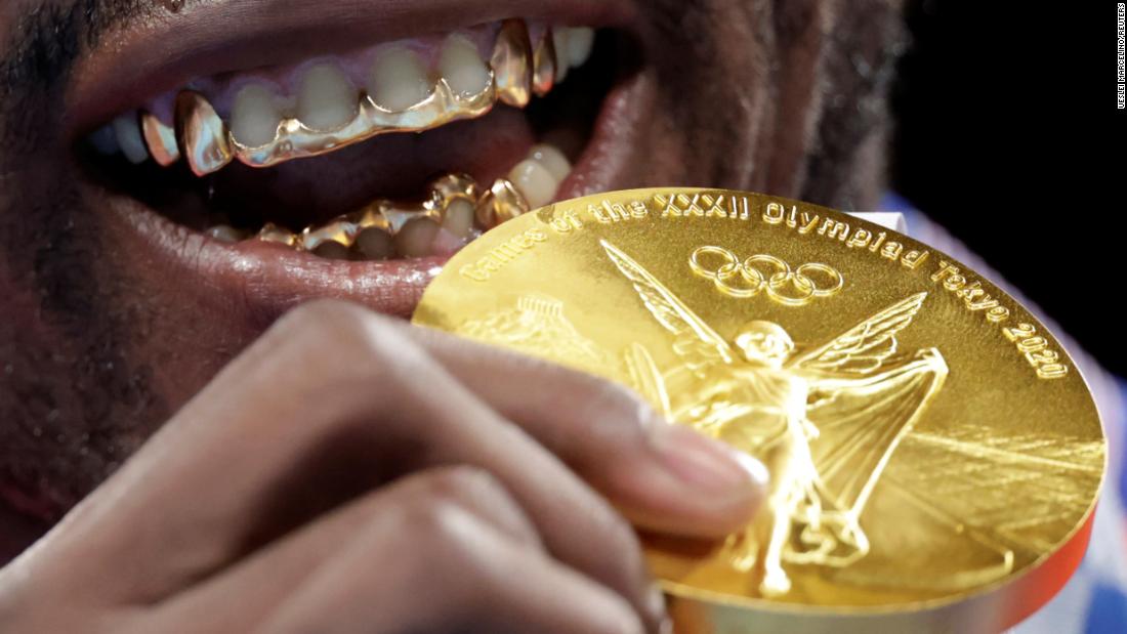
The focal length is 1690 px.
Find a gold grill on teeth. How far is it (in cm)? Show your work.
Position in the image: (368, 121)
Opposite edges: (151, 155), (556, 70)
Size in pixels = √((556 - 151)² + (155 - 70)²) = 414 px
Real size ≈ 4.5 cm
Depth = focal length · real size / size in pixels = 1690 · 4.5 / 414 = 18.4 cm
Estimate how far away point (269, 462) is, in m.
0.120
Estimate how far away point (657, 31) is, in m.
0.190
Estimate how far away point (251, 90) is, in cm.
18.2
